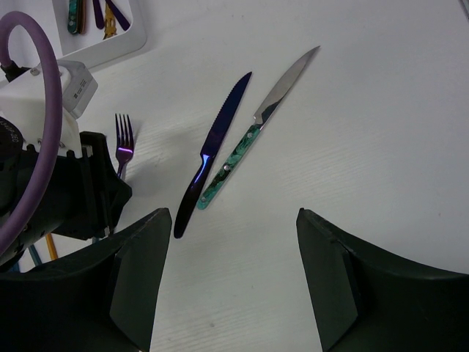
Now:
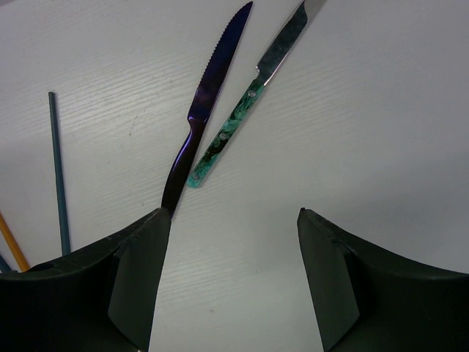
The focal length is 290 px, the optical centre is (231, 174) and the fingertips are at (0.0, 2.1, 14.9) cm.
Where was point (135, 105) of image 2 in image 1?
[162, 144]
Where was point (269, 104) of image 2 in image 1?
[264, 144]
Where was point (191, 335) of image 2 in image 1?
[192, 349]
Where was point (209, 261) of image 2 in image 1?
[212, 274]
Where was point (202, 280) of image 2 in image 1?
[205, 293]
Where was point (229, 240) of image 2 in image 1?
[230, 255]
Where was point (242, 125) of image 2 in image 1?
[243, 159]
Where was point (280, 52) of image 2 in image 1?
[271, 105]
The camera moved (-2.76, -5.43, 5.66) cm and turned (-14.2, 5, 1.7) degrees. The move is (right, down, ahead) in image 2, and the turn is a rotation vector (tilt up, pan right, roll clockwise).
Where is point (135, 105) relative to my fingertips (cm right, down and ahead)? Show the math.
Same point in image 1: (162, 144)
Lens distortion: small
Without the rotation = (162, 144) rotated by (14.2, -5, -1.7) degrees = (127, 69)
Shift in y = 69 - 105 = -36 px
Pixels from centre = 69 - 174 = -105 px
Depth = (focal length · move down - pixels from centre · move ahead) / shift = (290 · (-5.43) - (-105) · 5.66) / (-36) = (-1574.7 - (-594.3)) / (-36) = -980.4 / (-36) = 27.2 cm
Right of the camera = (x - centre x) · depth / focal length = (135 - 231) · 27.2 / 290 = -9.0 cm
Down from the camera = (y - centre y) · depth / focal length = (105 - 174) · 27.2 / 290 = -6.5 cm
Offset = (right, down, depth) - fingertips = (-9.0, -6.5, 27.2) - (0.0, 2.1, 14.9) = (-9.0, -8.6, 12.3) cm
Between the fingers? no
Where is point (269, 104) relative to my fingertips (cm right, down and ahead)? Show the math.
Same point in image 1: (264, 144)
Lens distortion: small
Without the rotation = (264, 144) rotated by (14.2, -5, -1.7) degrees = (238, 68)
Shift in y = 68 - 104 = -36 px
Pixels from centre = 68 - 174 = -106 px
Depth = (focal length · move down - pixels from centre · move ahead) / shift = (290 · (-5.43) - (-106) · 5.66) / (-36) = (-1574.7 - (-599.96)) / (-36) = -974.74 / (-36) = 27.1 cm
Right of the camera = (x - centre x) · depth / focal length = (269 - 231) · 27.1 / 290 = 3.6 cm
Down from the camera = (y - centre y) · depth / focal length = (104 - 174) · 27.1 / 290 = -6.5 cm
Offset = (right, down, depth) - fingertips = (3.6, -6.5, 27.1) - (0.0, 2.1, 14.9) = (3.6, -8.6, 12.2) cm
Between the fingers? no
